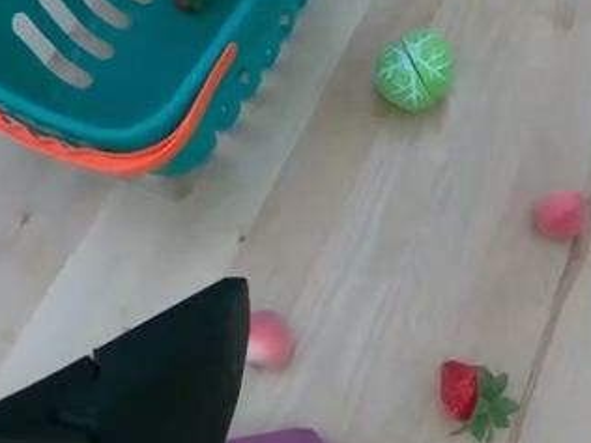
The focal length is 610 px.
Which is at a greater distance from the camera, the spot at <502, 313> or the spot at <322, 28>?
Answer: the spot at <322, 28>
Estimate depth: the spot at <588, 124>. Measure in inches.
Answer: ~15.0 in
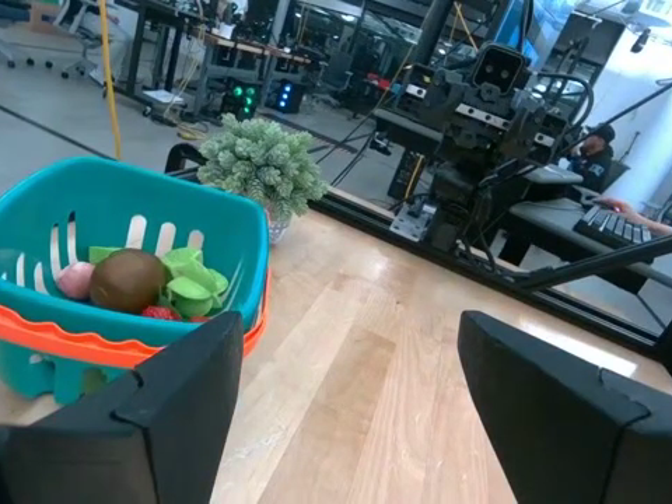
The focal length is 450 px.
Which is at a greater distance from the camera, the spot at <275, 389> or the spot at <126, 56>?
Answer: the spot at <126, 56>
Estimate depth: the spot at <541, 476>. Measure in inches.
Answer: ~3.0 in
